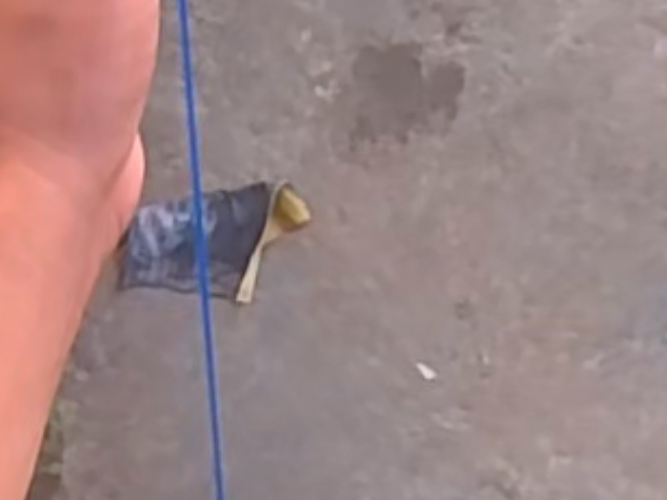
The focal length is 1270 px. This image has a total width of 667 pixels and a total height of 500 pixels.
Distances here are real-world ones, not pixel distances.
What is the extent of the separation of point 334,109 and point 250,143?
0.233ft

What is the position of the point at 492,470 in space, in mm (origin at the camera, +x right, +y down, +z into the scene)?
(124, 175, 1027)

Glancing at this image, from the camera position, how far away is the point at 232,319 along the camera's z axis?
0.983 metres

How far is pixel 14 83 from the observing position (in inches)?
11.16

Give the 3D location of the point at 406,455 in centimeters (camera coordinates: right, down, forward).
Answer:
(5.6, 16.3, 102.1)

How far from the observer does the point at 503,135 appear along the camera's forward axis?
3.294 feet

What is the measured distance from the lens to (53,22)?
0.283 metres

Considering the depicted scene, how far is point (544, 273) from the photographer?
1013mm

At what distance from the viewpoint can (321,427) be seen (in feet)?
3.305

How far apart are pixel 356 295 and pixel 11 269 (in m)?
0.731

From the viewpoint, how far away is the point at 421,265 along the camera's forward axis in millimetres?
1009

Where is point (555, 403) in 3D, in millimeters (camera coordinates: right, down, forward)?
(173, 121, 1024)

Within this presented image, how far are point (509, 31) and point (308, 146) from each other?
17.7cm

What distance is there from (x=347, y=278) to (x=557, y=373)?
0.181m

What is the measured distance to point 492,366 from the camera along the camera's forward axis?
1017 millimetres

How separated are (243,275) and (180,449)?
14.9 cm

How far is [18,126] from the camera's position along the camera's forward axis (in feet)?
0.933

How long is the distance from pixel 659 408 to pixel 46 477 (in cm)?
48.7
